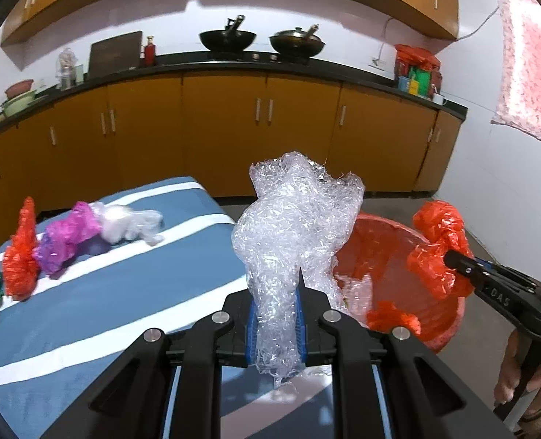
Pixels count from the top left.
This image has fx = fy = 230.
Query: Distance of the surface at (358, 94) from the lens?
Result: ~97.7 centimetres
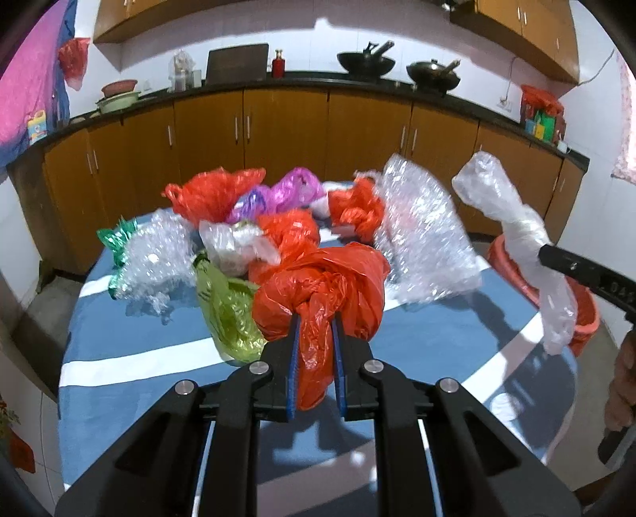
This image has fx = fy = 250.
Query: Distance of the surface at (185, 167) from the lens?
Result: ~107.6 centimetres
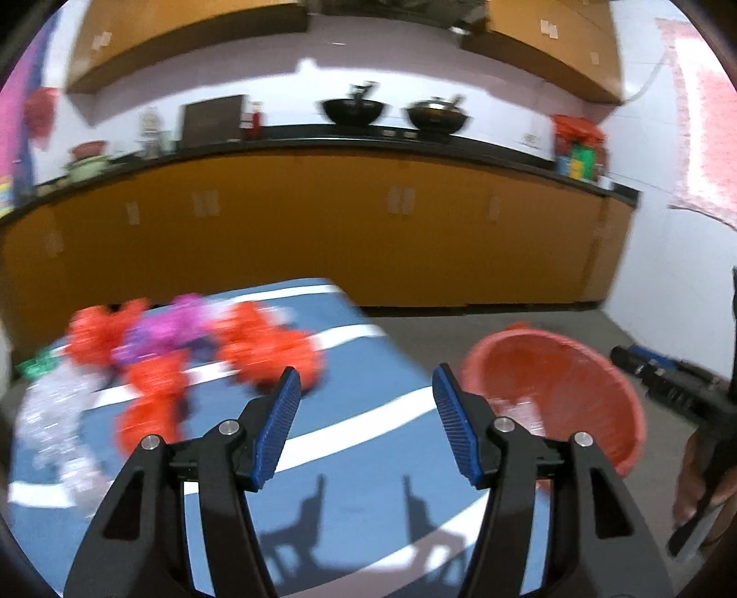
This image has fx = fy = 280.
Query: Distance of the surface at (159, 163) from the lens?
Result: ~82.5 centimetres
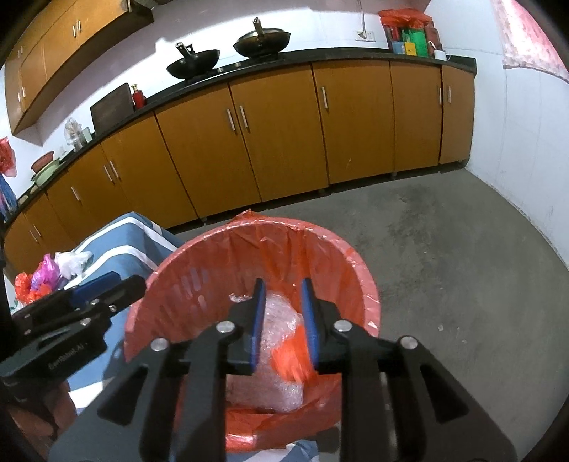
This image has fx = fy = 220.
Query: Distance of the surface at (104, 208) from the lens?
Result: ~102.3 centimetres
